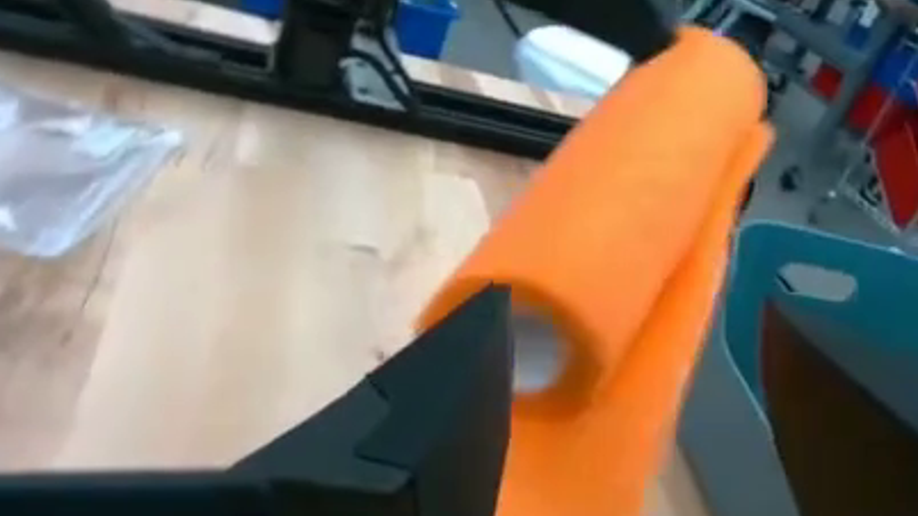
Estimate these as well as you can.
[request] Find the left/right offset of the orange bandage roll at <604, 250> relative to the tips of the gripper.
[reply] Left 0.5 centimetres.
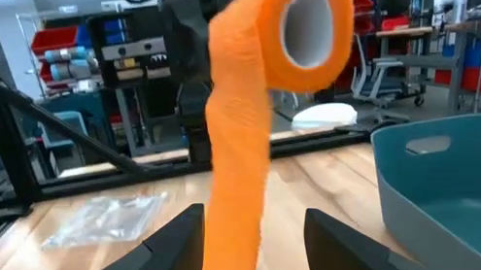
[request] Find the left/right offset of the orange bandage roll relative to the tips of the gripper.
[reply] Right 0.6 centimetres.
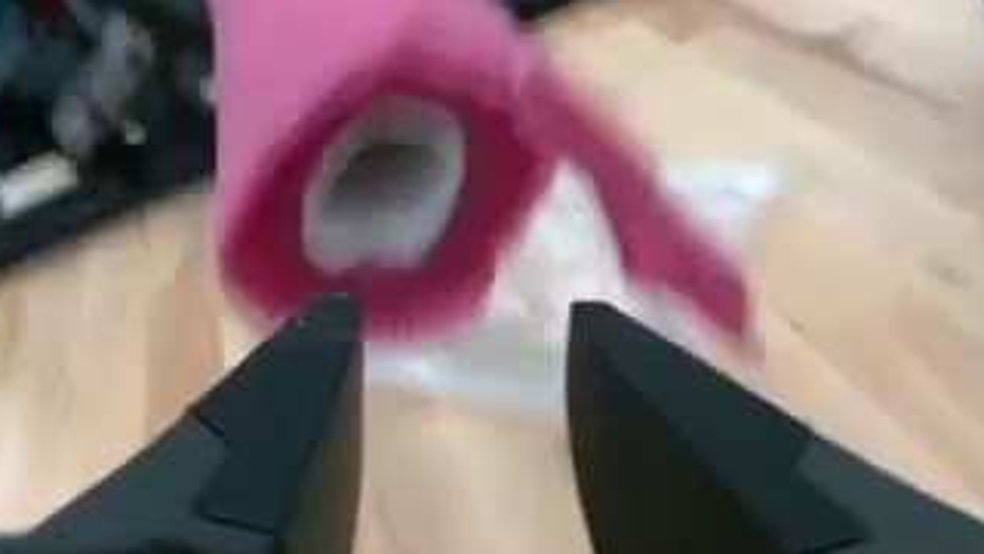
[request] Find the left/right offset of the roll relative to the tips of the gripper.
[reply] Left 0.7 centimetres.
